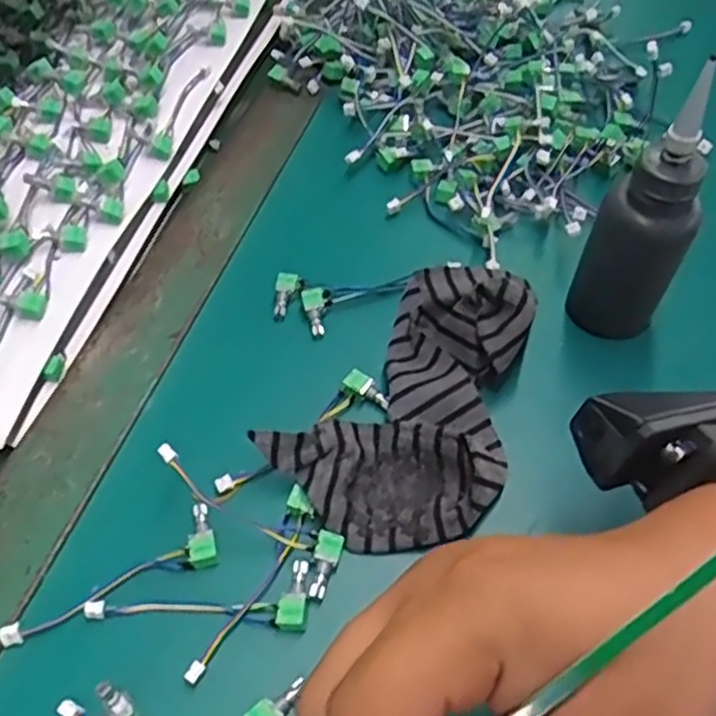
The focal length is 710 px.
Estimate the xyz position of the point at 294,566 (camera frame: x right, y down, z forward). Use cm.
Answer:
(-2.8, 9.1, 30.7)

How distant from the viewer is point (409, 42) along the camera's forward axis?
0.528 meters

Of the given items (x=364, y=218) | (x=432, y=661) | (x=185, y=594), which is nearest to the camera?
(x=432, y=661)

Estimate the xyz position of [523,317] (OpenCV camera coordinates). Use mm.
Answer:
(83, -20, 354)

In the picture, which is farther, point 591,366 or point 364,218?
point 364,218

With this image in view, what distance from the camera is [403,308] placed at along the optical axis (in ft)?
1.252

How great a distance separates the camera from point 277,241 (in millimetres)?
440

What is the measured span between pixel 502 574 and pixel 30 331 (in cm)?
30.0

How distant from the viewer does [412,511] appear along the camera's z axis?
32.9 cm

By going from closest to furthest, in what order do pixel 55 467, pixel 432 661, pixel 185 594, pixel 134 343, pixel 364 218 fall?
pixel 432 661, pixel 185 594, pixel 55 467, pixel 134 343, pixel 364 218

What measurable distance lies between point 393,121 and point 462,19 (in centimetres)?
12.3

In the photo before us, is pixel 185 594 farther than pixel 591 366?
No

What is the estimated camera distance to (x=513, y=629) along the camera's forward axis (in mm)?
162

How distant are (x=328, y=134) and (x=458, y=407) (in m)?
0.252

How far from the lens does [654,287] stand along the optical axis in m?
0.365

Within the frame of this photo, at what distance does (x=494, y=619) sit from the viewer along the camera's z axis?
6.41 inches

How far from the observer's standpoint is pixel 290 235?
1.462ft

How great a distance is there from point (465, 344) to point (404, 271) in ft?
0.253

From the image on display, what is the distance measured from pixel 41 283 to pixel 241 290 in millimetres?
109

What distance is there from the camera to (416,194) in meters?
0.460

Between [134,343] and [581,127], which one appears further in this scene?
[581,127]

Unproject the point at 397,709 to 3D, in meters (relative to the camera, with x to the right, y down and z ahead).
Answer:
(0.009, 0.080, 0.162)

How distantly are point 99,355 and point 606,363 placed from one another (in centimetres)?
28.2
